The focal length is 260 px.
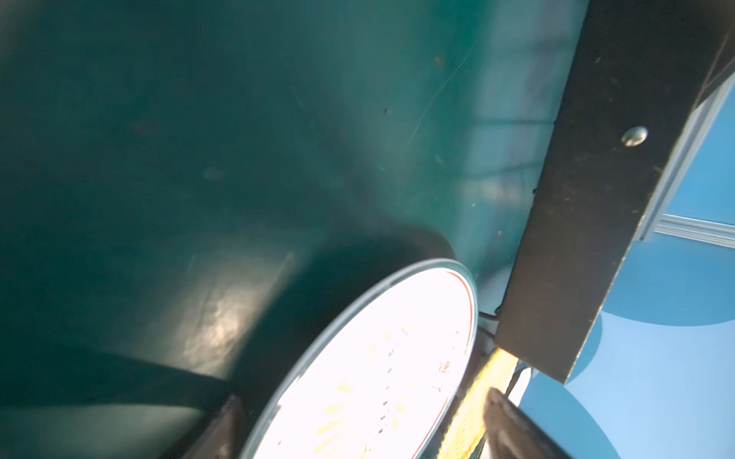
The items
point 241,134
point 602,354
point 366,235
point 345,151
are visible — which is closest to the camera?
point 241,134

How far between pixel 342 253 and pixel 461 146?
8.6cm

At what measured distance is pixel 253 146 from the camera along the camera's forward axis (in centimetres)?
7.1

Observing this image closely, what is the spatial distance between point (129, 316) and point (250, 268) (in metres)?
0.030

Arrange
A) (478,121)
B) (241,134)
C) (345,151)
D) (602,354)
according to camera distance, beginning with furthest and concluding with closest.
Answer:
(602,354) → (478,121) → (345,151) → (241,134)

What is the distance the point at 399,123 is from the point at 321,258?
5.9cm

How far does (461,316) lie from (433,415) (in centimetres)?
8.5

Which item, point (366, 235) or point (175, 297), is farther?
point (366, 235)

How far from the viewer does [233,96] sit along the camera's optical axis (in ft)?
0.211

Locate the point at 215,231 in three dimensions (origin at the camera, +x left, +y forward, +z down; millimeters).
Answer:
(41, 72, -6)

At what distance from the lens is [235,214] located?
0.074 m

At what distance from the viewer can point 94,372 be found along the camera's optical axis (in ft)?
0.211

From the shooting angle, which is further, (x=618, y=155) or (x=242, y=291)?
(x=618, y=155)

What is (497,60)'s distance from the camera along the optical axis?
13.1 cm

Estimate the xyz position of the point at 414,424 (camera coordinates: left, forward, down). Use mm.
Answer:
(-41, 198, 122)

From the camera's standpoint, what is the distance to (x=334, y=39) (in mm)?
75

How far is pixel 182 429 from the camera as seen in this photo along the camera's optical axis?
0.084 meters

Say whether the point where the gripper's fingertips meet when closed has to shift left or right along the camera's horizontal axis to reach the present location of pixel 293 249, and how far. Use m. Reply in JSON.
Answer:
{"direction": "left", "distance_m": 0.023}

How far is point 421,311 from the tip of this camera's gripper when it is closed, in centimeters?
6.8

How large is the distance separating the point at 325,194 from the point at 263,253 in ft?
0.093

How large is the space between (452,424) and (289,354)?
0.657 ft

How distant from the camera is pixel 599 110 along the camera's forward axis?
0.425 feet

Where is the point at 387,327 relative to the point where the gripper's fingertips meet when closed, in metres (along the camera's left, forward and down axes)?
(-0.014, 0.039, -0.015)

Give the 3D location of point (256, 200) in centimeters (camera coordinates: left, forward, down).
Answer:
(3.1, 7.6, -1.5)

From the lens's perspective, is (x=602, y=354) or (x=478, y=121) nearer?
(x=478, y=121)

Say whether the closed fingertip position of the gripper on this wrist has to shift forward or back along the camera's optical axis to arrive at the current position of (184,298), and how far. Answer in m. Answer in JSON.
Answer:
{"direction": "back", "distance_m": 0.022}

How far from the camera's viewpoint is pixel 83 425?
2.61 inches
